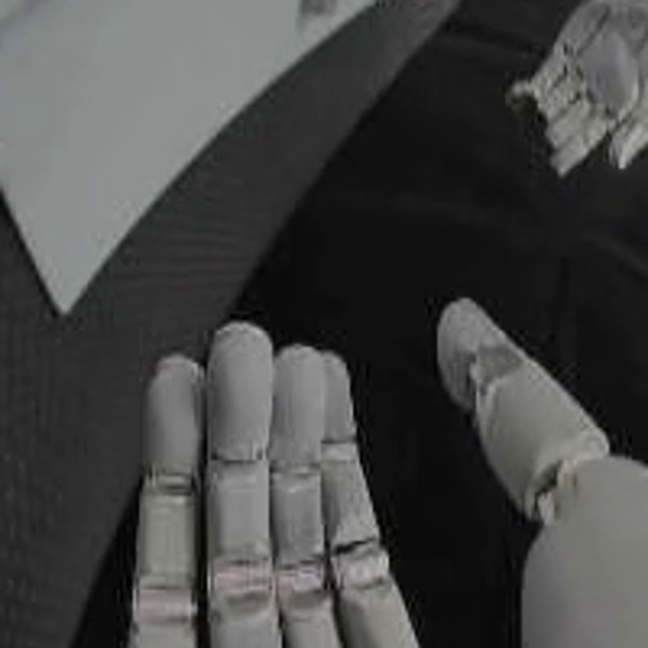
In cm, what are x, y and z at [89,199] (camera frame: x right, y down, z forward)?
(-11.3, -5.2, 20.1)

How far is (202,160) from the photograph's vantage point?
28.0 centimetres

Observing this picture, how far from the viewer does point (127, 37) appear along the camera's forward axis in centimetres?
18.2

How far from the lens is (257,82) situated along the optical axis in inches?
11.64

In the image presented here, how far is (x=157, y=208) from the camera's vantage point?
257 millimetres

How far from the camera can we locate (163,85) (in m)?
0.217

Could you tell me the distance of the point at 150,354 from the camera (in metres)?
0.295

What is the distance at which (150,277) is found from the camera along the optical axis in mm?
274

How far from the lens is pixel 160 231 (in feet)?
0.876

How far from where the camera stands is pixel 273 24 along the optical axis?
0.917 ft
